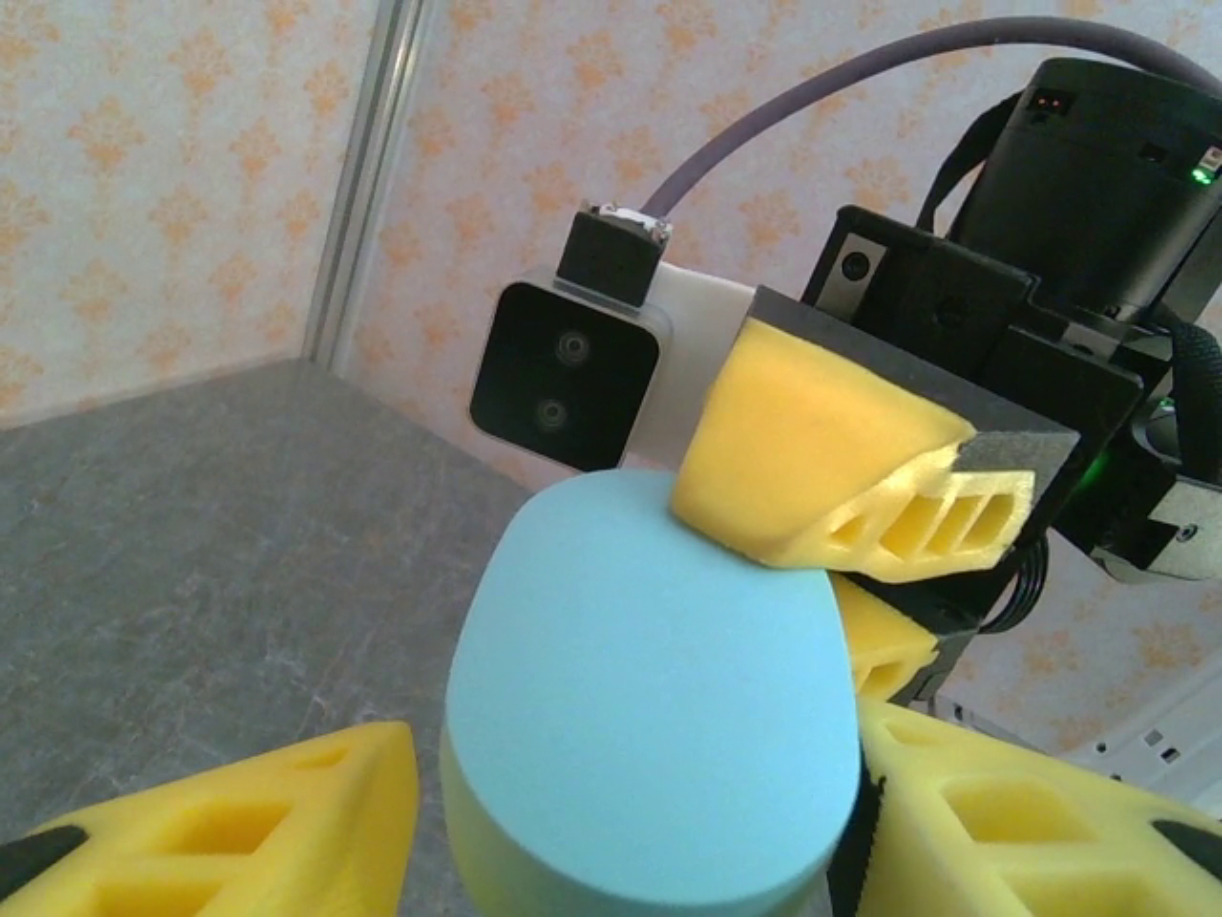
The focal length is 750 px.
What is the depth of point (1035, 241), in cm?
18.7
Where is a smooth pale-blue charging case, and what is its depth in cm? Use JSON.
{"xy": [652, 753], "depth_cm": 6.5}
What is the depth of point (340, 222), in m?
0.812
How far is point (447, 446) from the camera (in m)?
0.811
